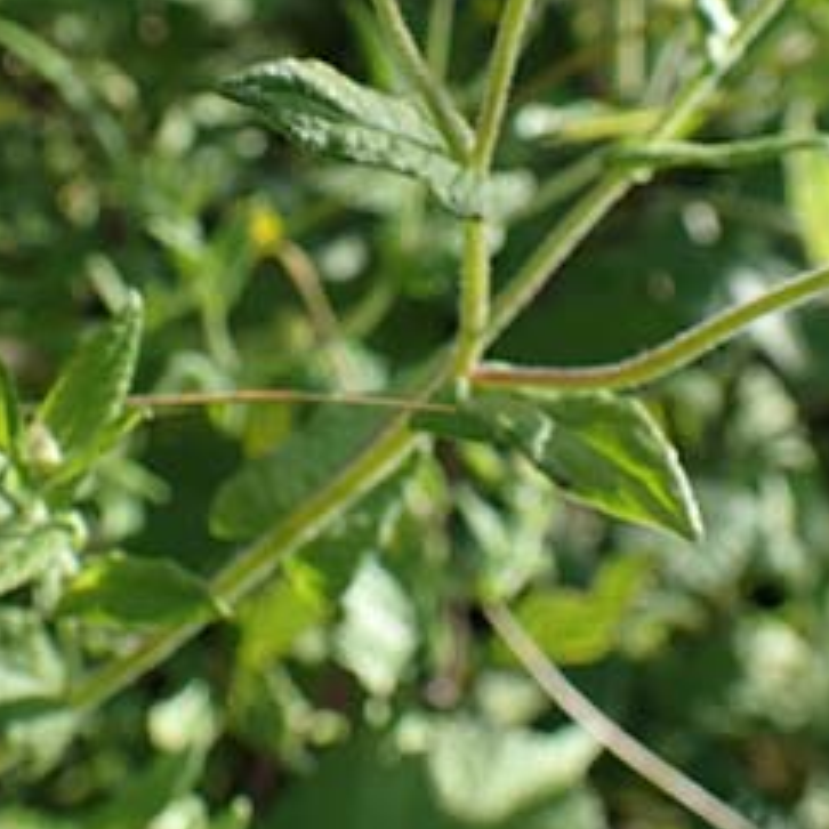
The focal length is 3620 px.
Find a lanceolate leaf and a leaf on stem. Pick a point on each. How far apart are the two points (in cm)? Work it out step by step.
Lanceolate leaf: pixel (354, 125), depth ≈ 18.7 cm
Leaf on stem: pixel (587, 453), depth ≈ 19.6 cm
Gap across the image ≈ 2.2 cm
Depth gap = 19.6 - 18.7 = 0.9 cm
Distance = √(gap across the image² + depth gap²) = √(2.2² + 0.9²) = 2.4 cm
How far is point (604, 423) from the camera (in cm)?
19.5
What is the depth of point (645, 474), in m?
0.194
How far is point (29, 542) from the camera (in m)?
0.196
